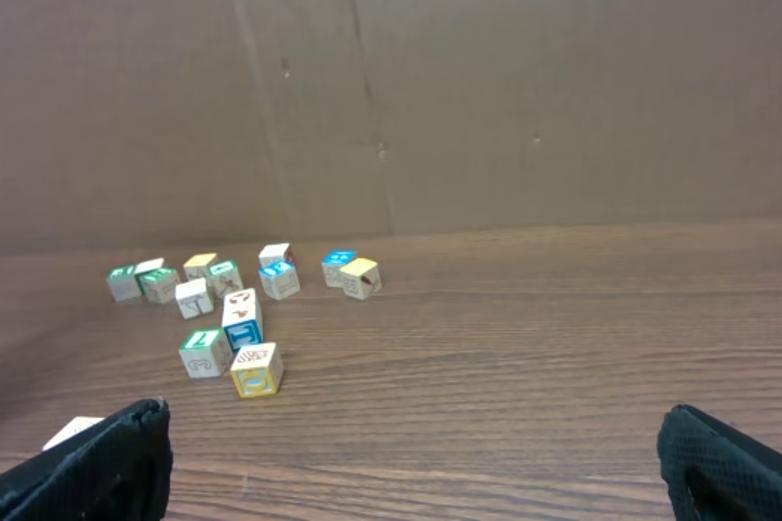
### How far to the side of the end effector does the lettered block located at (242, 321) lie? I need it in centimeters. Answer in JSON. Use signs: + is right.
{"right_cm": -17.2}

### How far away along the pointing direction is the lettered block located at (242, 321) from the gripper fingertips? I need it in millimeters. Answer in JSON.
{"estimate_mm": 302}

